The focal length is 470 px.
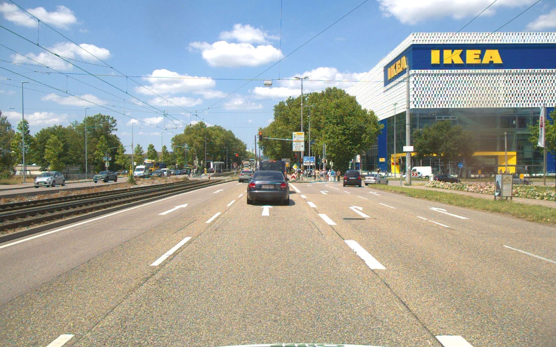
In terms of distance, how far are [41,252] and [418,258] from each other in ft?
22.3

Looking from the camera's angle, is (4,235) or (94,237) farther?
(4,235)

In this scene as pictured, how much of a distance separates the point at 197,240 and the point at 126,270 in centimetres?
307

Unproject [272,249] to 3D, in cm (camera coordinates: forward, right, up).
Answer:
(882, -19, -141)

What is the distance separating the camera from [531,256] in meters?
8.49

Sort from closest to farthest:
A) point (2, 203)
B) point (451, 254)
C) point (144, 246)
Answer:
point (451, 254) < point (144, 246) < point (2, 203)

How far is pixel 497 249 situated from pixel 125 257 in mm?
7008

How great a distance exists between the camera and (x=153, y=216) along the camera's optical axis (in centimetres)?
1488

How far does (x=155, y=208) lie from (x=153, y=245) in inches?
346

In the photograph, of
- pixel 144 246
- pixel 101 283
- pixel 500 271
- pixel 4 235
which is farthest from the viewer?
pixel 4 235

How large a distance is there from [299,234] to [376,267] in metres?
3.80

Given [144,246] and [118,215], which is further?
[118,215]

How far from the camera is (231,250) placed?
28.6 feet

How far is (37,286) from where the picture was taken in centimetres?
610

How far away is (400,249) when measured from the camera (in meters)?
9.07

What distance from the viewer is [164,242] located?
952cm

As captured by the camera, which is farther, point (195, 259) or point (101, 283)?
point (195, 259)

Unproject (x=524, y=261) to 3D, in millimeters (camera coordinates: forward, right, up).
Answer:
(7971, 4124, -1485)

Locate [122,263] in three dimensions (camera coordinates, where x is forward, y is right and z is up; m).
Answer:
(7.46, -2.56, -1.41)

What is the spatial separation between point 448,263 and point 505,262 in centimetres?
102

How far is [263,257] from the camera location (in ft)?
26.3

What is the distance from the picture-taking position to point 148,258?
312 inches

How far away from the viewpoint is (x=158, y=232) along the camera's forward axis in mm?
11174
